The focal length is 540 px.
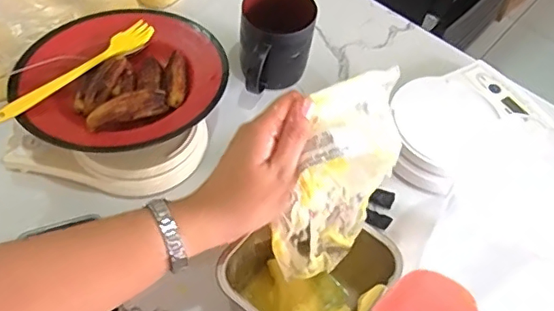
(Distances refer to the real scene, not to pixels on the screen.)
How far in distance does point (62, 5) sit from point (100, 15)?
0.178 ft

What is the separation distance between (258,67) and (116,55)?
0.497 feet

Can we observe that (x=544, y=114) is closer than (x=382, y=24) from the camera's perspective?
Yes

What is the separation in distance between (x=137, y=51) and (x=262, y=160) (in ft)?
0.936

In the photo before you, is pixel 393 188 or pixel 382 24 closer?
pixel 393 188

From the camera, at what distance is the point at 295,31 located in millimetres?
568

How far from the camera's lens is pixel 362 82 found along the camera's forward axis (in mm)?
415

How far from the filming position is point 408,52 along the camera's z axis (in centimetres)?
69.4

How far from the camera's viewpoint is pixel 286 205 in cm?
39.4

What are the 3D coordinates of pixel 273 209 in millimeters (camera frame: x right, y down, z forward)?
(-2, 37, 373)

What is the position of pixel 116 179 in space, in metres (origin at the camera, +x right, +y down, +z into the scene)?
(-0.155, 0.024, 0.523)

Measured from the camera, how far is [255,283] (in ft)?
1.642

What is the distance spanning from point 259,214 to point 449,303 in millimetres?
132

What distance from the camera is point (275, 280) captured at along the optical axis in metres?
0.499

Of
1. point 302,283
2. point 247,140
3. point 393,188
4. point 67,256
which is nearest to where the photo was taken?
point 67,256

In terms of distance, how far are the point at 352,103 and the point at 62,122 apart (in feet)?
0.944

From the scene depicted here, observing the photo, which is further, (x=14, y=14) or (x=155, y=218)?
(x=14, y=14)

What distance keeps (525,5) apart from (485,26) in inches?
7.66

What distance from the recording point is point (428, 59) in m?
0.689

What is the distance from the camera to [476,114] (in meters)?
0.613

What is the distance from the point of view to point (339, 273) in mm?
518

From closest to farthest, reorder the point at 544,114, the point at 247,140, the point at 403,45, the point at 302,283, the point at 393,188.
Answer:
the point at 247,140 < the point at 302,283 < the point at 393,188 < the point at 544,114 < the point at 403,45

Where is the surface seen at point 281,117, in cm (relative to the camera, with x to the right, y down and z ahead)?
(0.3, -2.7, 37.9)
